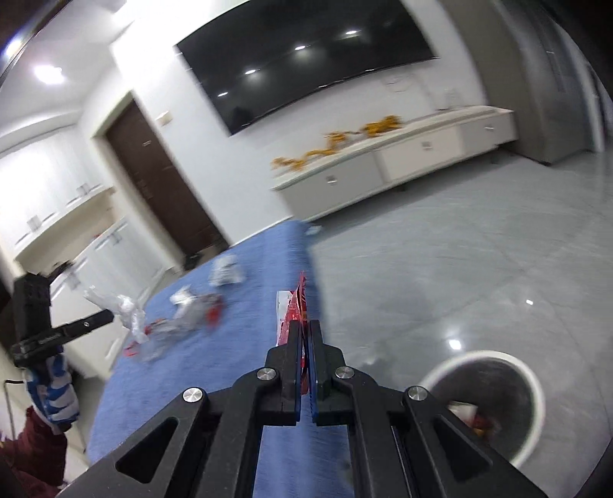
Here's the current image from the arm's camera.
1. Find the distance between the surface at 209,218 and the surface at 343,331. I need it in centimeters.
205.6
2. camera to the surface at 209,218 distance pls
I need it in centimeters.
236.4
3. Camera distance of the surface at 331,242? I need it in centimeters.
135.7
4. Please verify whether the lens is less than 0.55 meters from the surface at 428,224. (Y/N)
N
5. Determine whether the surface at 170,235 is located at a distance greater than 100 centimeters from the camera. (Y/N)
Y
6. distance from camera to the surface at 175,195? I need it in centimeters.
220.4
